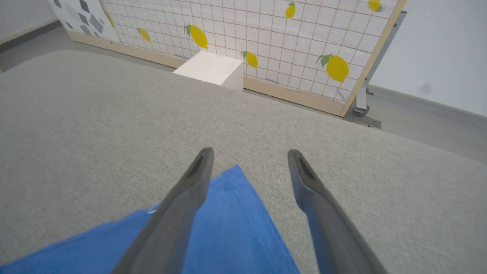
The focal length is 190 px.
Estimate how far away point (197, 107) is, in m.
0.289
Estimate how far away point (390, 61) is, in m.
0.742
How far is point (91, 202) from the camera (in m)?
0.185
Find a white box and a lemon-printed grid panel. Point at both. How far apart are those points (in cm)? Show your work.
White box: pixel (211, 69), depth ≈ 77.7 cm
Lemon-printed grid panel: pixel (266, 45), depth ≈ 72.9 cm
Offset across the image ≈ 23.2 cm
Depth offset = 77.7 − 72.9 = 4.8 cm
Distance = √(offset across the image² + depth offset²) = √(23.2² + 4.8²) = 23.7 cm
